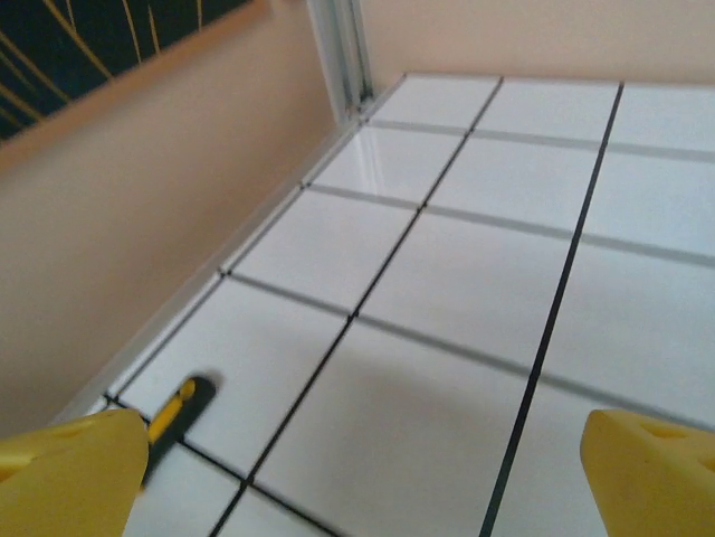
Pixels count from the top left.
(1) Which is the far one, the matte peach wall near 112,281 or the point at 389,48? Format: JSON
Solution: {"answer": "point at 389,48"}
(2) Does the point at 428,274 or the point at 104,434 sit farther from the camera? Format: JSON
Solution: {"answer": "point at 428,274"}
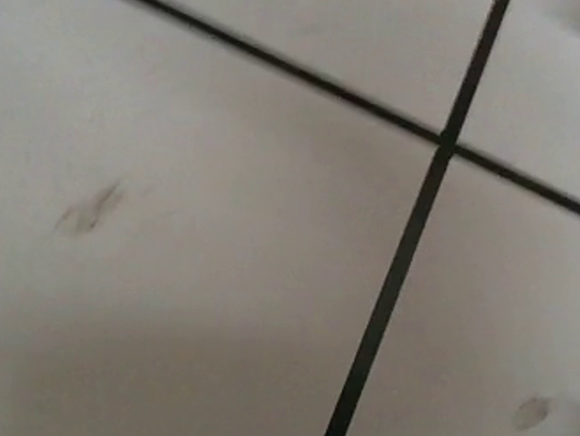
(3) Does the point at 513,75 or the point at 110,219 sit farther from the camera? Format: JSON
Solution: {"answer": "point at 513,75"}
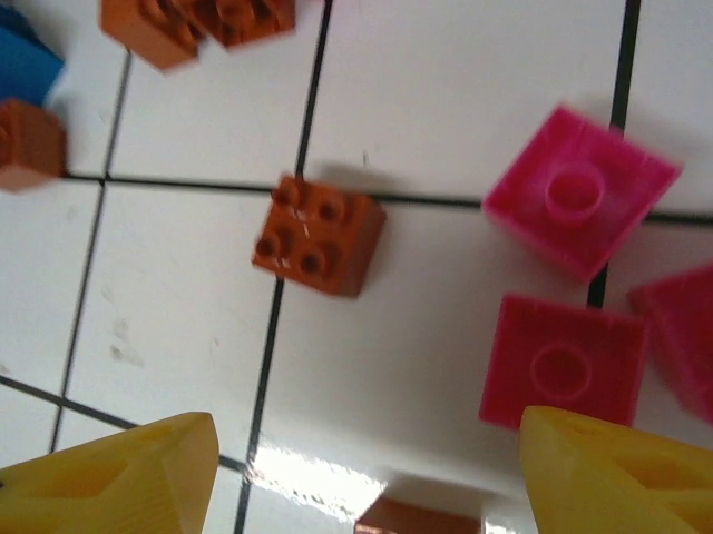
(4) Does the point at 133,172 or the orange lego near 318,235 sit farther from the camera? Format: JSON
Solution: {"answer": "point at 133,172"}
